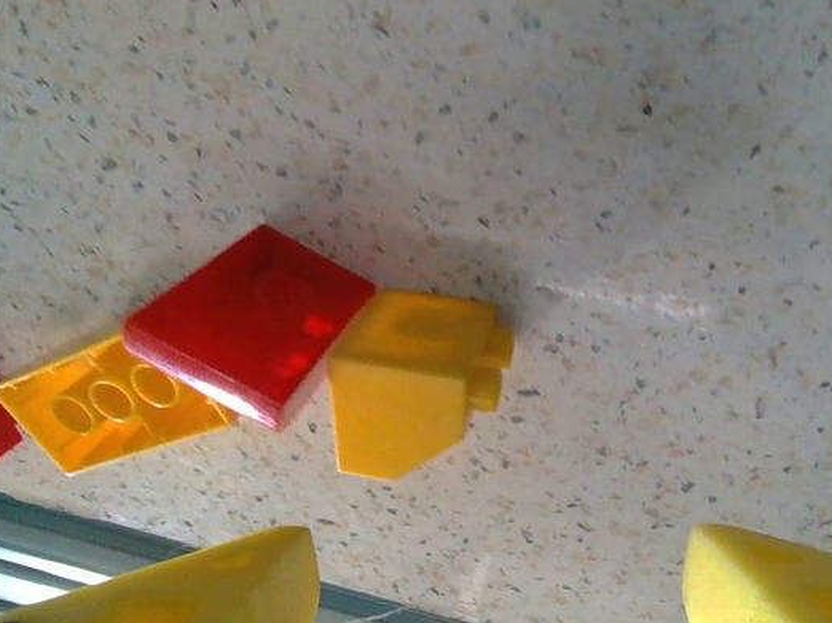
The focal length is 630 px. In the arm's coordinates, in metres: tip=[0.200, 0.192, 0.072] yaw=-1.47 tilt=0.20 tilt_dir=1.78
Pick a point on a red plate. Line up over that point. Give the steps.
Red plate: at (249, 319)
Going straight down, the gripper lands at: (550, 347)
Error right in the image ≈ -0.056 m
Error up in the image ≈ 0.019 m
Image right, in the arm's axes = (cos(yaw), sin(yaw)) = (cos(-1.47), sin(-1.47)) = (0.101, -0.995)
Image up, in the arm's axes = (-sin(yaw), cos(yaw)) = (0.995, 0.101)
Move = error right × image right + error up × image up = -0.056 × (0.101, -0.995) + 0.019 × (0.995, 0.101) = (0.013, 0.058) m
New position = tip + move = (0.200, 0.192) + (0.013, 0.058) = (0.213, 0.250) m
Distance to move = √(0.013² + 0.058²) = 0.059 m
Lined up already (within 0.02 m)? 0.059 ≥ 0.02, so no
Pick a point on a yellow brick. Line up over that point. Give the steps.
Yellow brick: at (408, 383)
Going straight down, the gripper lands at: (550, 347)
Error right in the image ≈ -0.023 m
Error up in the image ≈ 0.007 m (as if seen from straight overhead; perspective puts the point's pixel below the landing spot)
Image right, in the arm's axes = (cos(yaw), sin(yaw)) = (cos(-1.47), sin(-1.47)) = (0.101, -0.995)
Image up, in the arm's axes = (-sin(yaw), cos(yaw)) = (0.995, 0.101)
Move = error right × image right + error up × image up = -0.023 × (0.101, -0.995) + 0.007 × (0.995, 0.101) = (0.005, 0.024) m
New position = tip + move = (0.200, 0.192) + (0.005, 0.024) = (0.205, 0.216) m
Distance to move = √(0.005² + 0.024²) = 0.025 m
Lined up already (within 0.02 m)? 0.025 ≥ 0.02, so no
